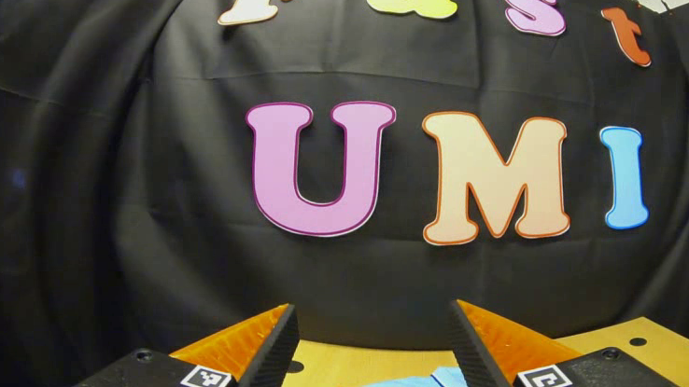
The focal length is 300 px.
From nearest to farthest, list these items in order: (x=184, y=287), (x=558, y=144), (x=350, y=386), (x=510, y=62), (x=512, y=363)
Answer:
(x=512, y=363) → (x=350, y=386) → (x=558, y=144) → (x=510, y=62) → (x=184, y=287)

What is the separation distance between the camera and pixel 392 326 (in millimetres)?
589

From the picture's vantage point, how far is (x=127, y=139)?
0.663 m

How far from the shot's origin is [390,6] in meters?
0.640

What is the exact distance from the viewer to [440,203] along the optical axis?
556 millimetres

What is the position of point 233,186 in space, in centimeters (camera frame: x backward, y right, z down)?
(-63.0, -24.6, -1.7)

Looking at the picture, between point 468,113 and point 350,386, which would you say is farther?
point 468,113

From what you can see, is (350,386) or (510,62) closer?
(350,386)

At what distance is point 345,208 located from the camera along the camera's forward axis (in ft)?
1.926

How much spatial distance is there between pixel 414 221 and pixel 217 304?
0.522 metres

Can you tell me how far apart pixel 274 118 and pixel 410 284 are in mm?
488

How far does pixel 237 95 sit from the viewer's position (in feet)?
2.140

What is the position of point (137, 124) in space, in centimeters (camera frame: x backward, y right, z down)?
(-67.1, -58.8, -20.7)

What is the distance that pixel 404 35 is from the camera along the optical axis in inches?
24.08

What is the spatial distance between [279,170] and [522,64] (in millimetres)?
628

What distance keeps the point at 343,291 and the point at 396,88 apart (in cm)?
50.3

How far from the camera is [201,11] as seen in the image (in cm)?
71.4

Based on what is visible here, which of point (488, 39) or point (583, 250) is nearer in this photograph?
point (583, 250)

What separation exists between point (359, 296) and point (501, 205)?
0.360 meters

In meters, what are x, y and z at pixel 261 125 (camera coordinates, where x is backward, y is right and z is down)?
(-0.620, -0.183, -0.166)

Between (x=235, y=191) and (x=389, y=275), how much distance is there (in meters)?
0.385

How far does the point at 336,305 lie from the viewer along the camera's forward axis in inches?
23.80

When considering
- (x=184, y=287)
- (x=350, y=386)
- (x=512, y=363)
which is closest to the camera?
(x=512, y=363)
